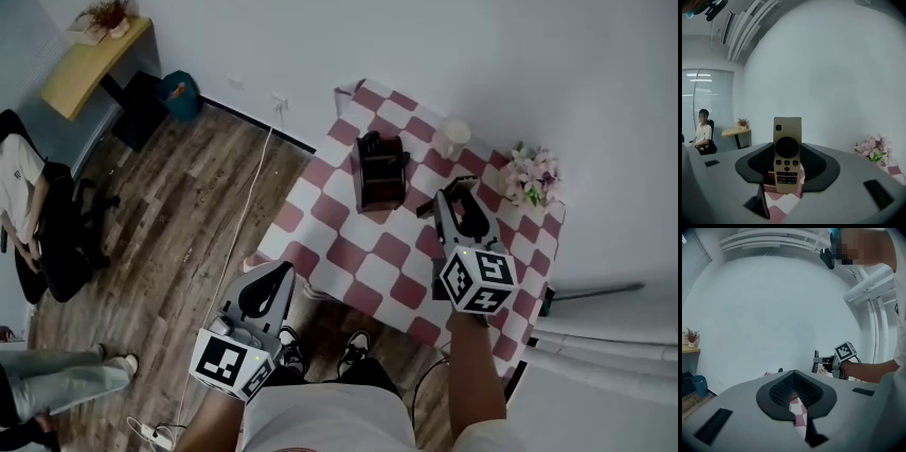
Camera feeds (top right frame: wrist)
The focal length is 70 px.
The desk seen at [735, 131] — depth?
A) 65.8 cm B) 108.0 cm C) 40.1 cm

B) 108.0 cm

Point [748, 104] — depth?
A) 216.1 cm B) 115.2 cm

B) 115.2 cm

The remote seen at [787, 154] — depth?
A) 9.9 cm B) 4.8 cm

A) 9.9 cm

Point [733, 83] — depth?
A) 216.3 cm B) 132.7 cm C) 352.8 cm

B) 132.7 cm

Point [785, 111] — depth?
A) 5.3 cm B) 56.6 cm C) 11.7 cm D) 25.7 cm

B) 56.6 cm

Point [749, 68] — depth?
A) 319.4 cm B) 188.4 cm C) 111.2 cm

C) 111.2 cm

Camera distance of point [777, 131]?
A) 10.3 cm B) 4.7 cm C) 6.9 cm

A) 10.3 cm

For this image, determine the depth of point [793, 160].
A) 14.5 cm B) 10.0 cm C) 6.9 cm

B) 10.0 cm

